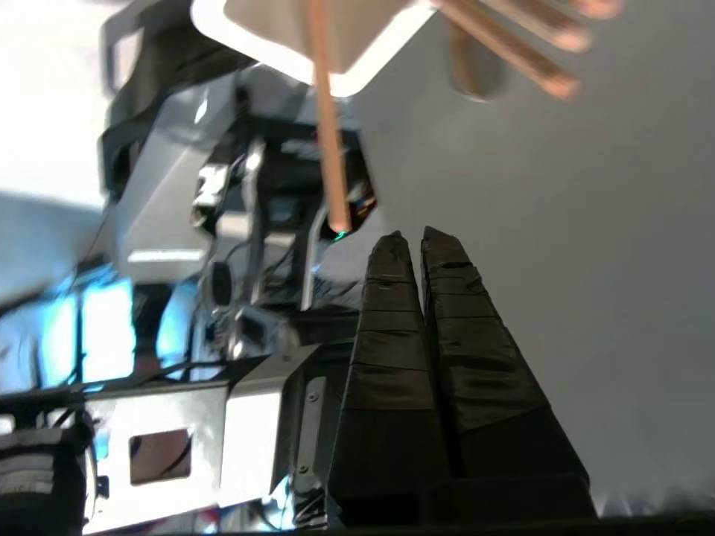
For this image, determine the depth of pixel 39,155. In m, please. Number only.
1.00
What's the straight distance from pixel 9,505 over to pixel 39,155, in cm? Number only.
86
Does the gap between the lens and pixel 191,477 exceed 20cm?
yes
